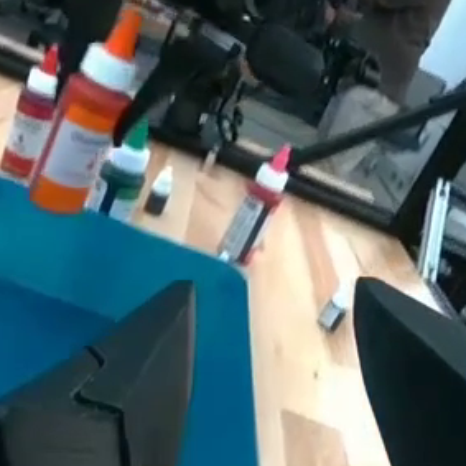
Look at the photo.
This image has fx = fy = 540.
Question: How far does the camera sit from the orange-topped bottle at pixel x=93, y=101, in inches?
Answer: 10.9 inches.

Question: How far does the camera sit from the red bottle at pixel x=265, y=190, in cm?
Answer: 49.1 centimetres or so.

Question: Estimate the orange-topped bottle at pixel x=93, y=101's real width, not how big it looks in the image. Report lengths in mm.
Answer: Just about 30 millimetres.

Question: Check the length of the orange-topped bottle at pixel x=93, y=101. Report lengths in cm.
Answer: 11.8 centimetres or so.

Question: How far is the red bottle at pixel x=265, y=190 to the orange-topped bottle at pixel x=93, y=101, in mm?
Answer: They're about 241 millimetres apart.

